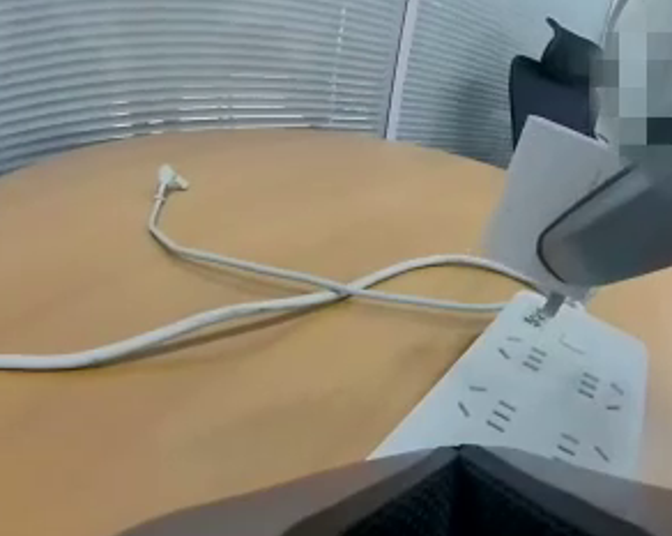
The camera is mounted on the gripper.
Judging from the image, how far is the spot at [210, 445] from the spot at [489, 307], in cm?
about 16.9 cm
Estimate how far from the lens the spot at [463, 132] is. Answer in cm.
about 104.4 cm
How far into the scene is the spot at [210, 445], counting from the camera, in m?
about 0.130 m
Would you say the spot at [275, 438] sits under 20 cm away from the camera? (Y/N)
Y
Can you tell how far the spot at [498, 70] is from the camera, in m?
about 0.966 m
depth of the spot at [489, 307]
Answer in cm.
about 20.4 cm
